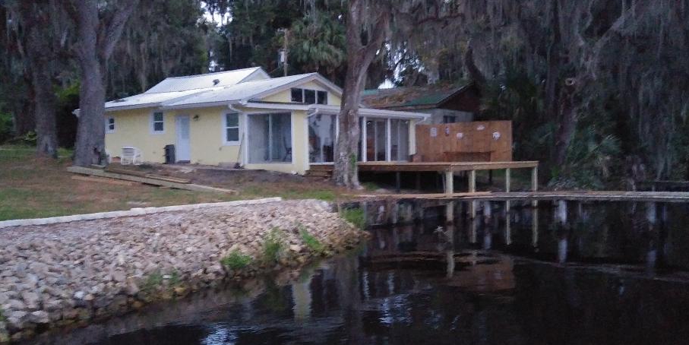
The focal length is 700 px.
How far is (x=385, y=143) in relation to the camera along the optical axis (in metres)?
26.8

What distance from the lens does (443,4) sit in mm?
21192

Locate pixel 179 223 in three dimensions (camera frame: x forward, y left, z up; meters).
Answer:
(13.72, 3.26, -1.00)

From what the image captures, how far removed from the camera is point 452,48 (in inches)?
1101

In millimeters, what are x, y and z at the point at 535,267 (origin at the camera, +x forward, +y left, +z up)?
(14868, -4062, -2016)

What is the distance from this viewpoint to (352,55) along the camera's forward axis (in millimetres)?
21330

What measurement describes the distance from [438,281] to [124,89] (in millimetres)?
26525

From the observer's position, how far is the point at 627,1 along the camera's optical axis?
23.4 metres

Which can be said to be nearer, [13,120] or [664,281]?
[664,281]

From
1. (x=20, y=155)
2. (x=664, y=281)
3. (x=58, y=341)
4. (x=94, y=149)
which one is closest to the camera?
(x=58, y=341)

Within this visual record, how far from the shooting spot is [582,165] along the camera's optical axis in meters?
24.2

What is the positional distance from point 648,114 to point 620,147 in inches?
72.9

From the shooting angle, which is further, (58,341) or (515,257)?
(515,257)

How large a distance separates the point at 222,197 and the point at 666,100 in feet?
52.3

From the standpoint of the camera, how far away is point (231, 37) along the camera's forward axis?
3580 centimetres

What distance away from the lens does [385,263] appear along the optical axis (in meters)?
15.2

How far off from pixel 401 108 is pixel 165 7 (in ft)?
35.9

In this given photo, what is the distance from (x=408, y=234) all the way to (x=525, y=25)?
32.6ft

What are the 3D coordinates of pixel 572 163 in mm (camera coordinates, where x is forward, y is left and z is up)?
(24568, -8003, 332)

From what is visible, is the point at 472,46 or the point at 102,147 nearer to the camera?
the point at 102,147

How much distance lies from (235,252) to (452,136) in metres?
13.5

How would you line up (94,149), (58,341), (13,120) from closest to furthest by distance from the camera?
(58,341) → (94,149) → (13,120)

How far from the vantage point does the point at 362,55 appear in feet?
69.4
